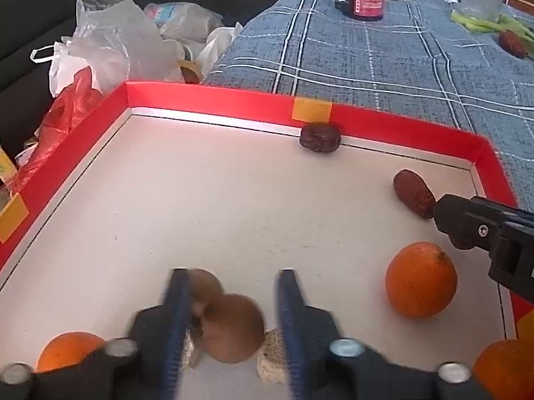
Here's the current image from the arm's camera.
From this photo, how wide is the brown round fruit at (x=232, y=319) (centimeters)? 2.2
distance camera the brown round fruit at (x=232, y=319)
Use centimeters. 11.9
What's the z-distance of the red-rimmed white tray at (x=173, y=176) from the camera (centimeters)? 21.2
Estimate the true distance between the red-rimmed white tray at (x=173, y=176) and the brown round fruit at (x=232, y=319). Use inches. 4.4
